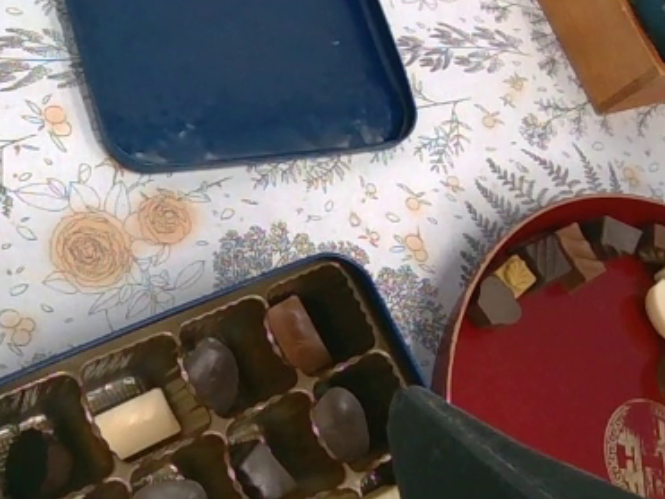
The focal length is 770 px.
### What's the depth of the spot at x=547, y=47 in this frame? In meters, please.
That's 0.553 meters.

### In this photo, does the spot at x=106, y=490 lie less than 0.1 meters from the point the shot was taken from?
no

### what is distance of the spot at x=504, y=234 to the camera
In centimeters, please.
Around 47.2 centimeters.

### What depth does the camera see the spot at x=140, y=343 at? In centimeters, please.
About 29.1 centimeters.

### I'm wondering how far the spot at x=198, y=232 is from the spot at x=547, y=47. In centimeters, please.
That's roughly 29.6 centimeters.

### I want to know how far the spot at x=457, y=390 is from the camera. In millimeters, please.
411 millimeters or so.

